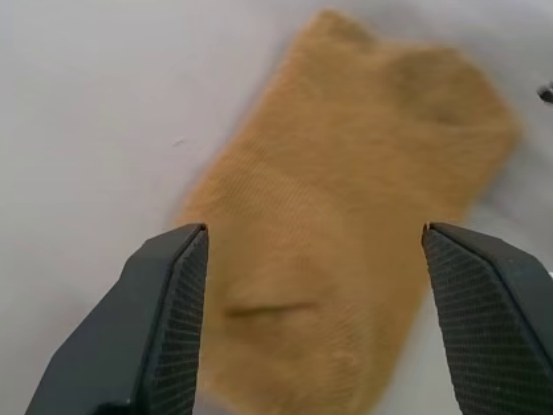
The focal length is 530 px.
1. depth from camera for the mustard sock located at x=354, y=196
166mm
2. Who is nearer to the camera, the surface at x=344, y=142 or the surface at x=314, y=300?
the surface at x=314, y=300
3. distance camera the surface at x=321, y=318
137mm
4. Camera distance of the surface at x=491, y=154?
197mm
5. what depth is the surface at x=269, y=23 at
204mm
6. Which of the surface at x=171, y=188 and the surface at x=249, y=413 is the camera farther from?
the surface at x=171, y=188
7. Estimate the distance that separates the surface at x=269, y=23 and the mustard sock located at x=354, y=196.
84mm
